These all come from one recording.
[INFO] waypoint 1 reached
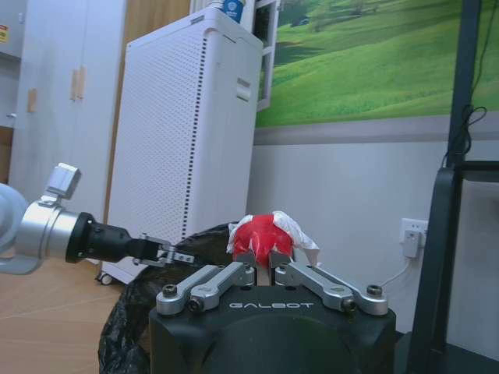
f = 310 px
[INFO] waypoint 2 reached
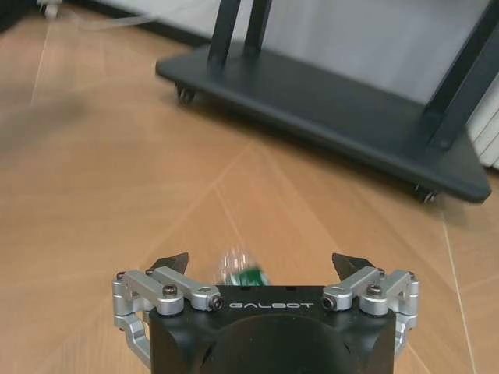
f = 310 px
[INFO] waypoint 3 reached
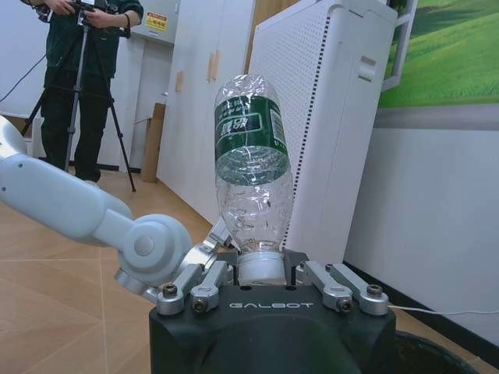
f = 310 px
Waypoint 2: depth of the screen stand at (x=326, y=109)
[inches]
26
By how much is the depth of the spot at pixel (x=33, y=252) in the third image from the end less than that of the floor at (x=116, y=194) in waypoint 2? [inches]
3
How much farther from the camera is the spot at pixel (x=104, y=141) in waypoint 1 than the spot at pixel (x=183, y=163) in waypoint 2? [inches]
32
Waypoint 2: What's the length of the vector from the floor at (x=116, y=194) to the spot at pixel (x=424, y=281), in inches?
19
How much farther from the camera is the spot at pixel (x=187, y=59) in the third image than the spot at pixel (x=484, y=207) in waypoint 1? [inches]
55
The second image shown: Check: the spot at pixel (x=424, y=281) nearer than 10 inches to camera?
no
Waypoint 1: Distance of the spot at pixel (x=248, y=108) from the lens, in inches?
45
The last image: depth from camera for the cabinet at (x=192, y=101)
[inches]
82
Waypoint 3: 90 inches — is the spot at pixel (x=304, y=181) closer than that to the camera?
yes
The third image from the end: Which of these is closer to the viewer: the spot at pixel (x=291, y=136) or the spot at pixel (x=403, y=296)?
spot at pixel (x=403, y=296)
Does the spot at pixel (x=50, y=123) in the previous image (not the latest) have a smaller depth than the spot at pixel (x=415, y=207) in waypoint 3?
yes
